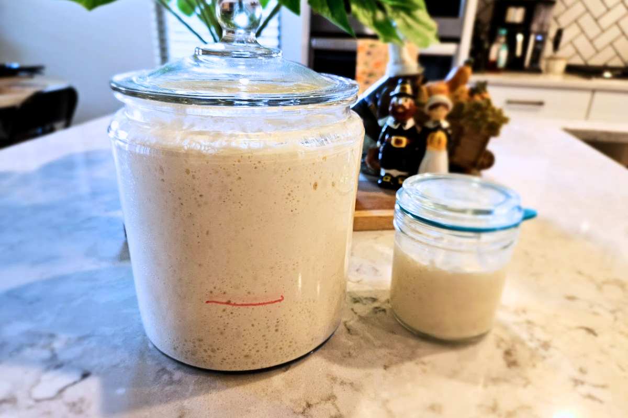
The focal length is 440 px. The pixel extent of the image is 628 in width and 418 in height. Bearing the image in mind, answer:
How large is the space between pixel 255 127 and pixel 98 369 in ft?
0.81

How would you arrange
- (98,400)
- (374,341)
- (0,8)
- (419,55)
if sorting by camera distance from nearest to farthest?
(98,400)
(374,341)
(419,55)
(0,8)

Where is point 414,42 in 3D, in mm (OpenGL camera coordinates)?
(130, 215, -570)

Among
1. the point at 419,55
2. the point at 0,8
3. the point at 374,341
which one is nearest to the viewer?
the point at 374,341

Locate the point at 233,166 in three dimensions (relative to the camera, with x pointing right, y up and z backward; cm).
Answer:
(-6, 3, -31)

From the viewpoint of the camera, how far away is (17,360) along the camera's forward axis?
1.27 feet

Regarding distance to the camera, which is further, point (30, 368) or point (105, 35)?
point (105, 35)

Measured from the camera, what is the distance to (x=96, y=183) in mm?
812

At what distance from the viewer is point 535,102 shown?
208 centimetres

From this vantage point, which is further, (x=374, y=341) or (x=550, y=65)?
(x=550, y=65)

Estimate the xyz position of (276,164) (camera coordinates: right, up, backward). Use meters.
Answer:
(-0.03, 0.03, -0.32)

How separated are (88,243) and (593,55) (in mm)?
2753

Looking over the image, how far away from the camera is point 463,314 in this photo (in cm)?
42

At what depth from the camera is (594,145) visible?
147 cm

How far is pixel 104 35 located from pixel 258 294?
2700 millimetres

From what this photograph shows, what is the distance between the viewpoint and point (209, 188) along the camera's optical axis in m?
0.31

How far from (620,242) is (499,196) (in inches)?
11.4

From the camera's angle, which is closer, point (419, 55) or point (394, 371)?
point (394, 371)

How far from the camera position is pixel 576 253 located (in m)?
0.61

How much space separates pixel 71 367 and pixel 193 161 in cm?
22

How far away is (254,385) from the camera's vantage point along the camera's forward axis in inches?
14.5

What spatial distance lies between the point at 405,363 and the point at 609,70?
2512 millimetres

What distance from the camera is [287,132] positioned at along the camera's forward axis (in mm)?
330
